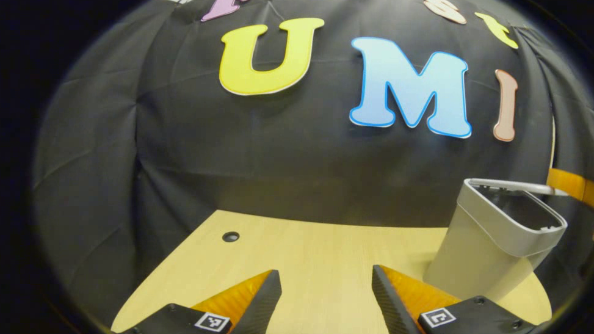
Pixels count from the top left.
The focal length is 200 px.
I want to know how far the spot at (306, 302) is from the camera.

Around 31.4 centimetres.

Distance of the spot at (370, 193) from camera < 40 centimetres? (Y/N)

N.

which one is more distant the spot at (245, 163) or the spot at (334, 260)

The spot at (245, 163).

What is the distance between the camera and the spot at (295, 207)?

Around 62.2 centimetres.

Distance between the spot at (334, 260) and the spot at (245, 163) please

Around 42.0 centimetres.

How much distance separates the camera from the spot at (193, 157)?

Around 64.3 centimetres.

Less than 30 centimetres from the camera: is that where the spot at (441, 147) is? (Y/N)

N.

